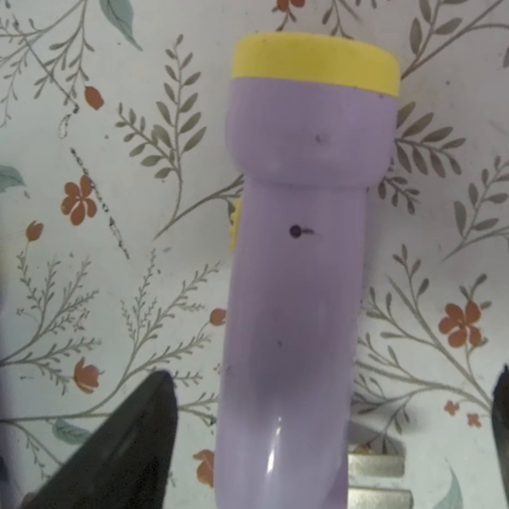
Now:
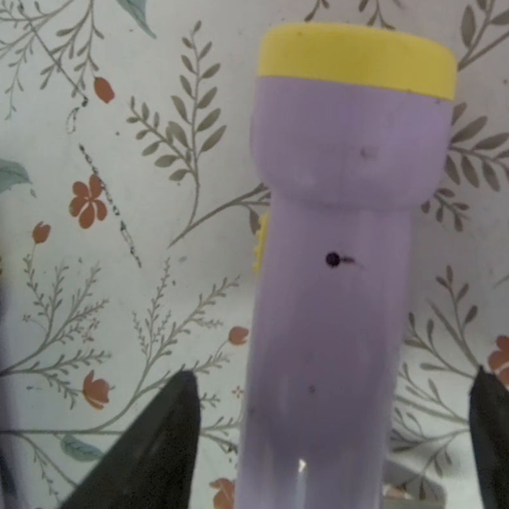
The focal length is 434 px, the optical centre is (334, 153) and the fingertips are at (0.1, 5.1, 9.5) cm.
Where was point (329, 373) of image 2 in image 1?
[294, 329]
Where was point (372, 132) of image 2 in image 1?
[327, 122]
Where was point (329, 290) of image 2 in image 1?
[293, 258]
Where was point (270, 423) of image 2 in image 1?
[244, 380]
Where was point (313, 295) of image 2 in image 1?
[279, 263]
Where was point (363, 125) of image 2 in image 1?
[320, 116]
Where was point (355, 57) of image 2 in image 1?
[312, 60]
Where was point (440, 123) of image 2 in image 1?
[386, 115]
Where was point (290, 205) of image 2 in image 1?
[260, 187]
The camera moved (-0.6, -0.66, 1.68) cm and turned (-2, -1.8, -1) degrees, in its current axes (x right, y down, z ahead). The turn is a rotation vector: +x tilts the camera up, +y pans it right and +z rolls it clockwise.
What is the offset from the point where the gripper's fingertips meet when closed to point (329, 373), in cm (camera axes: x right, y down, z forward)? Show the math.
Match in image 1: (294, 329)
Lens distortion: small
With the camera's turn undone = (294, 329) rotated by (2, 1.8, 1) degrees = (305, 311)
Parallax in y = 311 - 373 = -62 px
Pixels from centre = 311 - 153 = 158 px
Depth = (focal length * move down - pixels from centre * move ahead) / parallax = (434 * (-0.66) - 158 * 1.68) / (-62) = (-286.44 - 265.44) / (-62) = -551.88 / (-62) = 8.9 cm
Right of the camera ~ -0.1 cm
Down from the camera ~ 4.2 cm
From the fingertips = (right, down, depth) - fingertips = (-0.1, 4.2, 8.9) - (0.1, 5.1, 9.5) = (-0.2, -0.9, -0.6) cm
Between the fingers? maybe
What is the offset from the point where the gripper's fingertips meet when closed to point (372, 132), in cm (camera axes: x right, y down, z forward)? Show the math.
Match in image 1: (327, 122)
Lens distortion: small
With the camera's turn undone = (327, 122) rotated by (2, 1.8, 1) degrees = (341, 107)
Parallax in x = 341 - 372 = -31 px
Pixels from centre = 341 - 334 = 7 px
Depth = (focal length * move right - pixels from centre * move ahead) / parallax = (434 * (-0.6) - 7 * 1.68) / (-31) = (-260.4 - 11.76) / (-31) = -272.16 / (-31) = 8.8 cm
Right of the camera = (x - centre x) * depth / focal length = (372 - 334) * 8.8 / 434 = 0.8 cm
Down from the camera = (y - centre y) * depth / focal length = (132 - 153) * 8.8 / 434 = -0.4 cm
From the fingertips = (right, down, depth) - fingertips = (0.8, -0.4, 8.8) - (0.1, 5.1, 9.5) = (0.7, -5.5, -0.7) cm
Between the fingers? no
